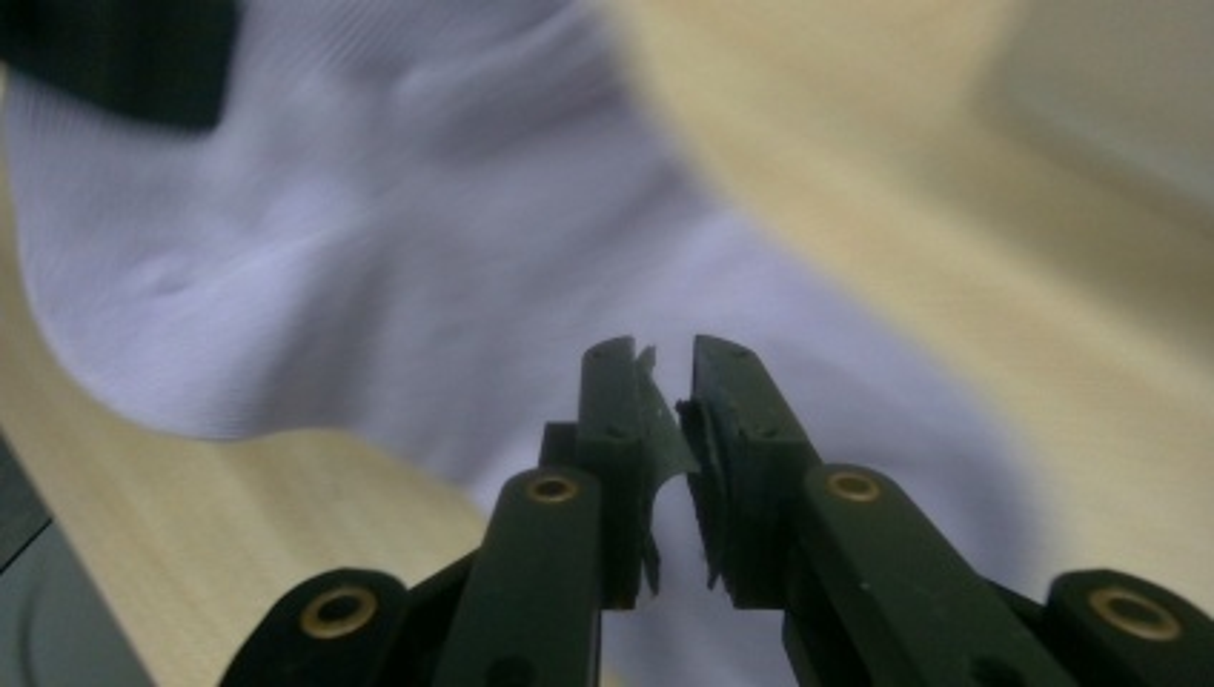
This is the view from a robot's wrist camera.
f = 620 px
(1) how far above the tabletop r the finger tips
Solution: 2.6 cm.
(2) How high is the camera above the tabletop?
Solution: 13.5 cm.
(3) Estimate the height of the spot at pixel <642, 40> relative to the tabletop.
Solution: 0.0 cm.
